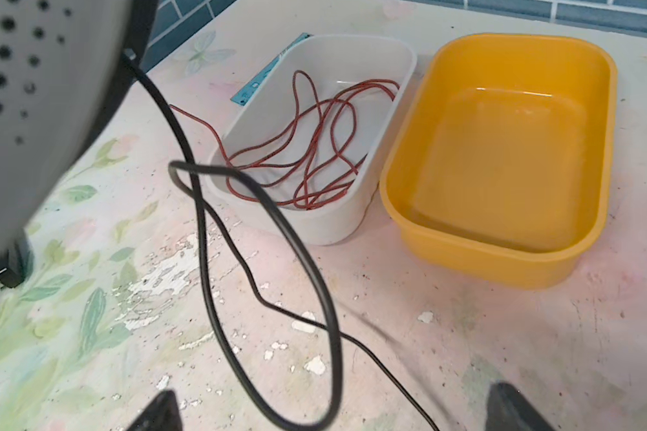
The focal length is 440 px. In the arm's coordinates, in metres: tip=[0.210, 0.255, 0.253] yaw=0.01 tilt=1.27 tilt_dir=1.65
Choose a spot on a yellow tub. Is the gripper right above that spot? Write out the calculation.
Yellow tub: at (490, 249)
Where the gripper would land: below the picture
Offset right in the picture ≈ 0.077 m
Offset up in the picture ≈ 0.142 m
Picture right, in the arm's axes = (cos(yaw), sin(yaw)) = (cos(0.01), sin(0.01)) = (1.000, 0.010)
Picture up, in the arm's axes = (-sin(yaw), cos(yaw)) = (-0.010, 1.000)
Move = offset right × picture right + offset up × picture up = 0.077 × (1.000, 0.010) + 0.142 × (-0.010, 1.000) = (0.076, 0.143) m
Target = tip + move = (0.210, 0.255) + (0.076, 0.143) = (0.286, 0.398) m
Length of the move = √(0.076² + 0.143²) = 0.162 m
Lined up (within 0.02 m)? 0.162 ≥ 0.02, so no
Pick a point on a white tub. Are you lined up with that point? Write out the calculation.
White tub: at (342, 217)
Where the gripper would land: below the picture
Offset right in the picture ≈ -0.028 m
Offset up in the picture ≈ 0.202 m
Picture right, in the arm's axes = (cos(yaw), sin(yaw)) = (cos(0.01), sin(0.01)) = (1.000, 0.010)
Picture up, in the arm's axes = (-sin(yaw), cos(yaw)) = (-0.010, 1.000)
Move = offset right × picture right + offset up × picture up = -0.028 × (1.000, 0.010) + 0.202 × (-0.010, 1.000) = (-0.030, 0.202) m
Target = tip + move = (0.210, 0.255) + (-0.030, 0.202) = (0.180, 0.457) m
Length of the move = √((-0.030)² + 0.202²) = 0.204 m
Lined up (within 0.02 m)? 0.204 ≥ 0.02, so no
